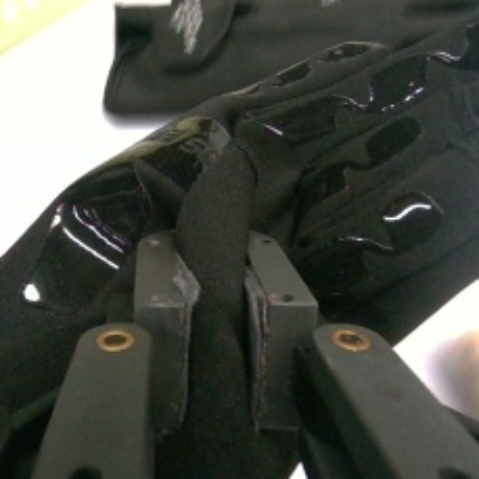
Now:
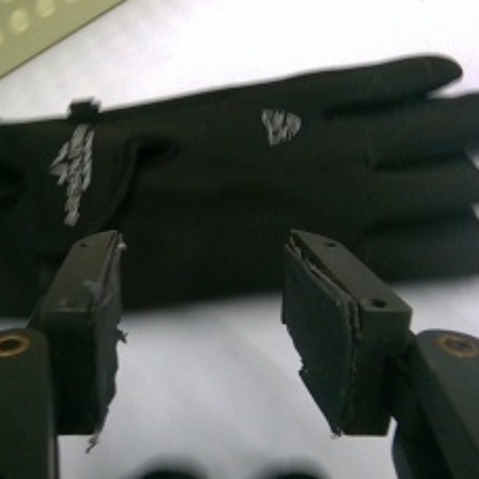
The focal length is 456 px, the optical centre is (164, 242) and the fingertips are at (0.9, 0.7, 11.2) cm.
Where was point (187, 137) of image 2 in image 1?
out of view
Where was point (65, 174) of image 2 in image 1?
[181, 26]
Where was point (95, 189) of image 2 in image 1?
[206, 26]
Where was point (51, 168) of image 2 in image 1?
[169, 24]
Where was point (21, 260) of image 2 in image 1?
[153, 75]
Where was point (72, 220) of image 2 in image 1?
[190, 49]
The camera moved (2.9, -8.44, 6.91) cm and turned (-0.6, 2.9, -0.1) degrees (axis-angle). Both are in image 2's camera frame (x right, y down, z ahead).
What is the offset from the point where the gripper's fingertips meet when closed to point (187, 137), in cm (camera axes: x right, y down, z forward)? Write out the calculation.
Same point in image 1: out of view, so can't triangulate
Depth ≈ 17.2 cm
Right of the camera = (x − centre x) × depth / focal length = (187 − 164) × 17.2 / 456 = 0.9 cm
Down from the camera = (y − centre y) × depth / focal length = (137 − 242) × 17.2 / 456 = -4.0 cm
Offset = (right, down, depth) − fingertips = (0.9, -4.0, 17.2) − (0.9, 0.7, 11.2) = (0.0, -4.7, 6.0) cm
If I closed now, would that point be between the fingertips? no
